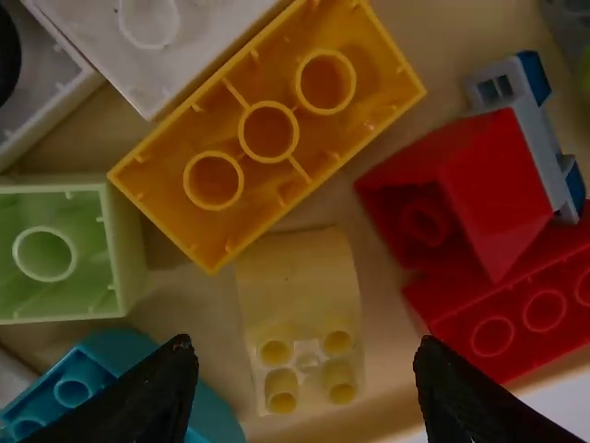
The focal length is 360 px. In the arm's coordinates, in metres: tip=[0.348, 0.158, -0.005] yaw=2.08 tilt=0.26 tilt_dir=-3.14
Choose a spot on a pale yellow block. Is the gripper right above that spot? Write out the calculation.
Pale yellow block: pixel (300, 315)
Spot straight below the gripper: (303, 350)
Error right in the picture ≈ 0.000 m
Error up in the picture ≈ 0.009 m
Picture right, in the arm's axes = (cos(yaw), sin(yaw)) = (cos(2.08), sin(2.08)) = (-0.487, 0.873)
Picture up, in the arm's axes = (-sin(yaw), cos(yaw)) = (-0.873, -0.487)
Move = error right × picture right + error up × picture up = 0.000 × (-0.487, 0.873) + 0.009 × (-0.873, -0.487) = (-0.008, -0.004) m
Goal = tip + move = (0.348, 0.158) + (-0.008, -0.004) = (0.340, 0.154) m
Length of the move = √((-0.008)² + (-0.004)²) = 0.009 m
Lined up (within 0.02 m)? 0.009 < 0.02, so yes
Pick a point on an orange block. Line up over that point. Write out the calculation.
Orange block: pixel (268, 132)
Spot straight below the gripper: (303, 350)
Error right in the picture ≈ -0.007 m
Error up in the picture ≈ 0.057 m
Picture right, in the arm's axes = (cos(yaw), sin(yaw)) = (cos(2.08), sin(2.08)) = (-0.487, 0.873)
Picture up, in the arm's axes = (-sin(yaw), cos(yaw)) = (-0.873, -0.487)
Move = error right × picture right + error up × picture up = -0.007 × (-0.487, 0.873) + 0.057 × (-0.873, -0.487) = (-0.046, -0.034) m
Goal = tip + move = (0.348, 0.158) + (-0.046, -0.034) = (0.302, 0.124) m
Length of the move = √((-0.046)² + (-0.034)²) = 0.057 m
Lined up before moving (within 0.02 m)? 0.057 ≥ 0.02, so no
